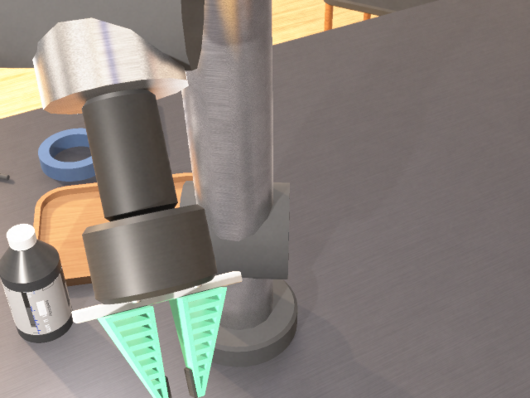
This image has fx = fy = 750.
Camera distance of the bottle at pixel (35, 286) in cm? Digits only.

84.3

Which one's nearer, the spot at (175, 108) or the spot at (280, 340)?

spot at (280, 340)

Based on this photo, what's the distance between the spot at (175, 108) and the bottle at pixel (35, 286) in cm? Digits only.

53.7

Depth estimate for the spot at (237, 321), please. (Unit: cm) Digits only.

85.9

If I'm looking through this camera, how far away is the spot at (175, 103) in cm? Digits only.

131.7

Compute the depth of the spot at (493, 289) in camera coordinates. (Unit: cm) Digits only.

96.4

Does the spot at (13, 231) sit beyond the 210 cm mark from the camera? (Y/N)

N

